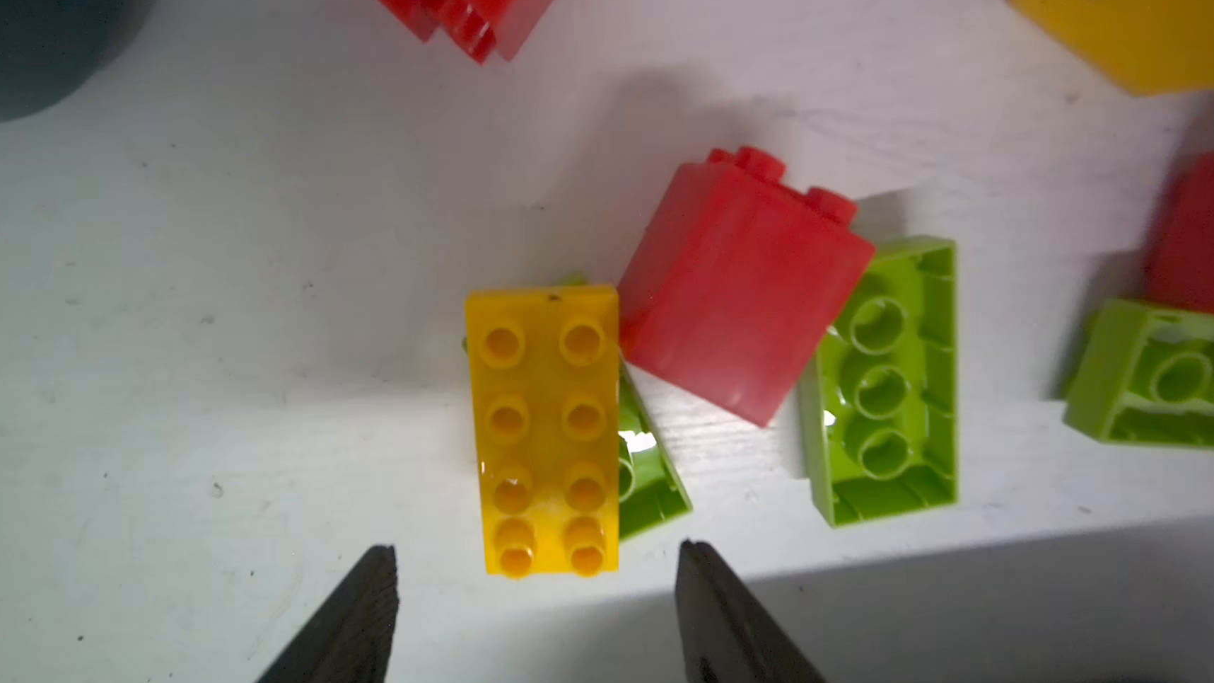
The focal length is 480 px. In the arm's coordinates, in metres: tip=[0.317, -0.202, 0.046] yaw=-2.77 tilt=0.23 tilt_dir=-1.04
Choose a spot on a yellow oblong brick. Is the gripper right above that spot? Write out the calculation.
Yellow oblong brick: pixel (545, 429)
Going straight down, the gripper lands at: (540, 521)
Error right in the image: about 0.001 m
Error up in the image: about 0.022 m
Image right, in the arm's axes = (cos(yaw), sin(yaw)) = (cos(-2.77), sin(-2.77)) = (-0.932, -0.363)
Image up, in the arm's axes = (-sin(yaw), cos(yaw)) = (0.363, -0.932)
Move = error right * image right + error up * image up = 0.001 * (-0.932, -0.363) + 0.022 * (0.363, -0.932) = (0.007, -0.021) m
Goal = tip + move = (0.317, -0.202) + (0.007, -0.021) = (0.324, -0.223) m
Distance to move = sqrt(0.007^2 + (-0.021)^2) = 0.022 m
Lined up (within 0.02 m)? 0.022 >= 0.02, so no
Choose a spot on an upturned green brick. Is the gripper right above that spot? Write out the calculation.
Upturned green brick: pixel (651, 492)
Going straight down, the gripper lands at: (540, 521)
Error right in the image: about 0.028 m
Error up in the image: about -0.003 m
Image right, in the arm's axes = (cos(yaw), sin(yaw)) = (cos(-2.77), sin(-2.77)) = (-0.932, -0.363)
Image up, in the arm's axes = (-sin(yaw), cos(yaw)) = (0.363, -0.932)
Move = error right * image right + error up * image up = 0.028 * (-0.932, -0.363) + (-0.003) * (0.363, -0.932) = (-0.027, -0.007) m
Goal = tip + move = (0.317, -0.202) + (-0.027, -0.007) = (0.290, -0.209) m
Distance to move = sqrt((-0.027)^2 + (-0.007)^2) = 0.028 m
Lined up (within 0.02 m)? 0.028 >= 0.02, so no
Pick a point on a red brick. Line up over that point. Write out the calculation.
Red brick: pixel (739, 293)
Going straight down, the gripper lands at: (540, 521)
Error right in the image: about 0.036 m
Error up in the image: about 0.052 m
Image right, in the arm's axes = (cos(yaw), sin(yaw)) = (cos(-2.77), sin(-2.77)) = (-0.932, -0.363)
Image up, in the arm's axes = (-sin(yaw), cos(yaw)) = (0.363, -0.932)
Move = error right * image right + error up * image up = 0.036 * (-0.932, -0.363) + 0.052 * (0.363, -0.932) = (-0.015, -0.062) m
Goal = tip + move = (0.317, -0.202) + (-0.015, -0.062) = (0.302, -0.264) m
Distance to move = sqrt((-0.015)^2 + (-0.062)^2) = 0.064 m
Lined up before the move (within 0.02 m)? 0.064 >= 0.02, so no
